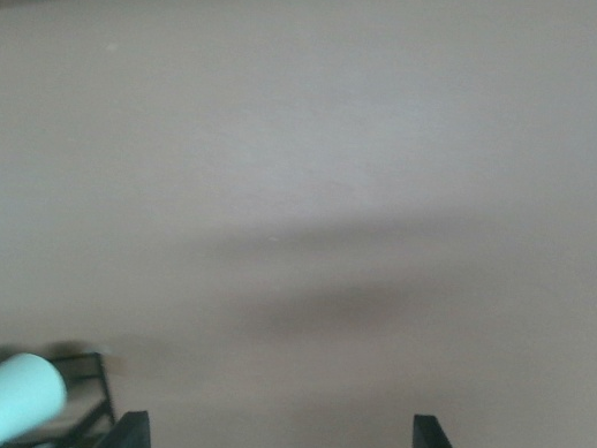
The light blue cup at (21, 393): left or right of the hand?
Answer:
left
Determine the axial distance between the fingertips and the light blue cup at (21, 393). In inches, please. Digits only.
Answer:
10.5
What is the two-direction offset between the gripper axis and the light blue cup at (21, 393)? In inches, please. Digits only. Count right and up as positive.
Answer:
[-10.9, -4.0]
